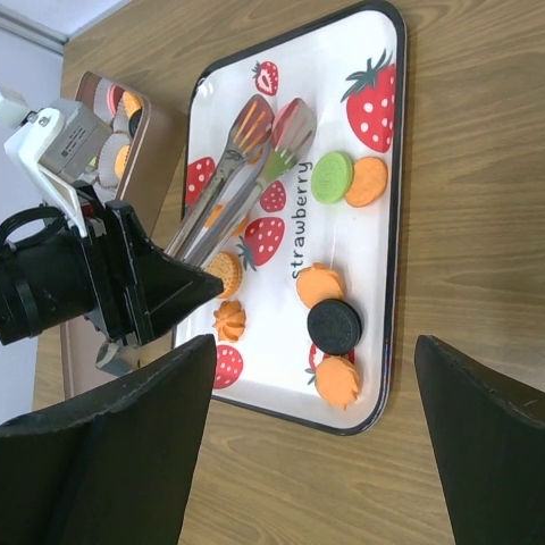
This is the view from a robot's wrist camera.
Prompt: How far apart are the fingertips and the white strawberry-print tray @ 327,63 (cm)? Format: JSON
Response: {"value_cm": 32.7}

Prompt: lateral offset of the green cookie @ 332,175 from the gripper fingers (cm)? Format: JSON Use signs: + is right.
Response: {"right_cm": 1.5}

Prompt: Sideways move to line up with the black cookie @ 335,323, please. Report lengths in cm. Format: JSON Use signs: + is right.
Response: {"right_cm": 1.6}

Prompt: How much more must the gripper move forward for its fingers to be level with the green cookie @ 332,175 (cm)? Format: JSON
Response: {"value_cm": 22.1}

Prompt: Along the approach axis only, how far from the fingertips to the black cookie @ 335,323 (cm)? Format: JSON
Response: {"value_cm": 11.1}

